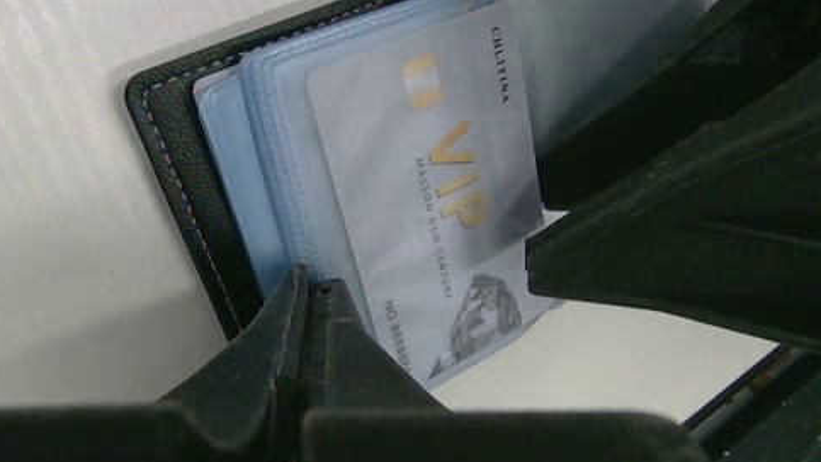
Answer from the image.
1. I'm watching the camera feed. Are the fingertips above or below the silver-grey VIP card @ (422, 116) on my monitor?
In the image, the fingertips are below the silver-grey VIP card @ (422, 116).
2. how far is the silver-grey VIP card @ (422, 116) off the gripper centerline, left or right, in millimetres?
Around 23 millimetres right.
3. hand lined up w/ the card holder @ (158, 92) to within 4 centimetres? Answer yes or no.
No
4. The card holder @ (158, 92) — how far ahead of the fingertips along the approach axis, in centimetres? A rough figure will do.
I'd say 2 centimetres.
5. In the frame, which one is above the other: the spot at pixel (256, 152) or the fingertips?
In the frame, the spot at pixel (256, 152) is above the fingertips.
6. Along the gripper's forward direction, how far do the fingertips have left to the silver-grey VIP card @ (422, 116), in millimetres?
About 31 millimetres, forward only.
